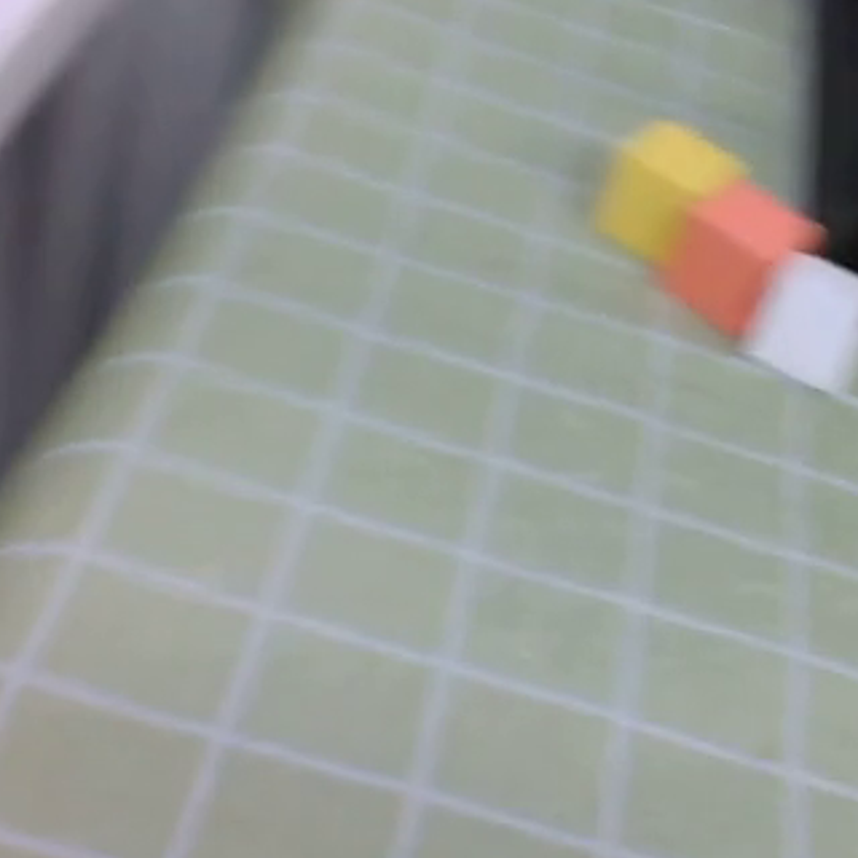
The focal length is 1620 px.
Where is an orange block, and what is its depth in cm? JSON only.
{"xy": [741, 234], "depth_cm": 54.5}
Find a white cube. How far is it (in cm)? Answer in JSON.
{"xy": [819, 315], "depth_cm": 53.7}
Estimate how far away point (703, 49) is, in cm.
71.3
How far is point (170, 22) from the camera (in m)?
0.827
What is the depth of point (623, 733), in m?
0.415
